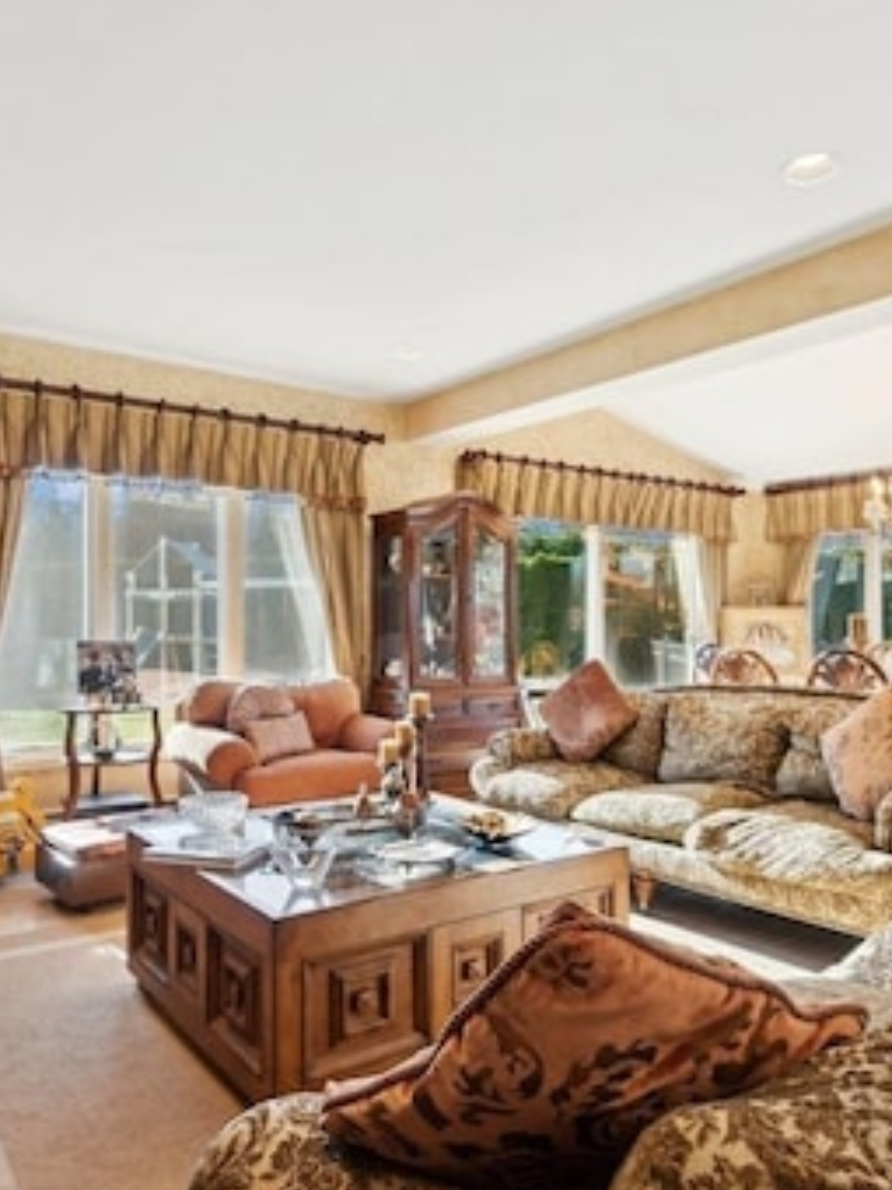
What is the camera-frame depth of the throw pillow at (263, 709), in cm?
483.4
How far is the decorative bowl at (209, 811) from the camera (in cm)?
304.3
